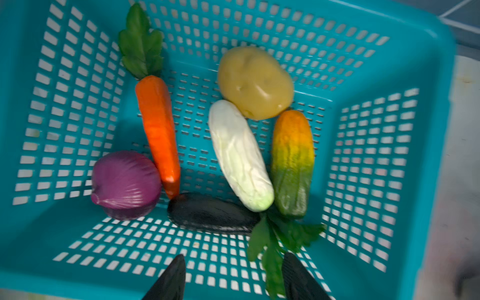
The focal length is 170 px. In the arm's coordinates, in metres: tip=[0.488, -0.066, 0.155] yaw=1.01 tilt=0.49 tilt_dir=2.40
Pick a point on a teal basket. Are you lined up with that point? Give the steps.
Teal basket: pixel (425, 145)
Where the gripper would land: (223, 211)
Gap right in the image: about 0.170 m
Gap up in the image: about 0.066 m
Image right, in the arm's axes = (cos(yaw), sin(yaw)) = (cos(1.01), sin(1.01)) = (0.532, 0.847)
Image up, in the arm's axes = (-sin(yaw), cos(yaw)) = (-0.847, 0.532)
Move = gap right * image right + gap up * image up = 0.170 * (0.532, 0.847) + 0.066 * (-0.847, 0.532) = (0.035, 0.179) m
New position = tip + move = (0.488, -0.066) + (0.035, 0.179) = (0.523, 0.113) m
Length of the move = sqrt(0.035^2 + 0.179^2) = 0.182 m
Lined up (within 0.02 m)? 0.182 >= 0.02, so no
